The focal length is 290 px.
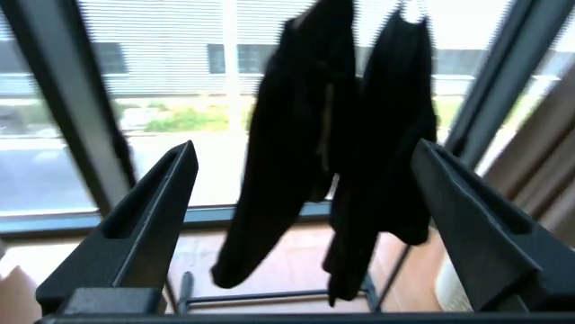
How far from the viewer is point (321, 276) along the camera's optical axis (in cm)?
129.3

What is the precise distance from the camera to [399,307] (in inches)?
47.44

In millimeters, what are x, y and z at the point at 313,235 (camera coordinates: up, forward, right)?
(-369, 1473, 148)

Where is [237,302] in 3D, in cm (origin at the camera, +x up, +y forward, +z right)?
(-57.0, 117.7, -18.7)

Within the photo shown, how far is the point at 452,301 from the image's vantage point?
3.779 feet

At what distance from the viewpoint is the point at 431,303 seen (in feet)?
4.03

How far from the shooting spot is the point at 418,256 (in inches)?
55.92

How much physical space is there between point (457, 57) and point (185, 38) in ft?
3.04

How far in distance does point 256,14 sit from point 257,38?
0.242 feet

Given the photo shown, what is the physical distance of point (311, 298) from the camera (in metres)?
1.22

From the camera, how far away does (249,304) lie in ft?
3.86

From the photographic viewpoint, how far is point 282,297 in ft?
3.96

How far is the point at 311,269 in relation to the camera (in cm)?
132.3

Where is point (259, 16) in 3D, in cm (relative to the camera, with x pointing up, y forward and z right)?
(47.3, 94.5, -8.0)
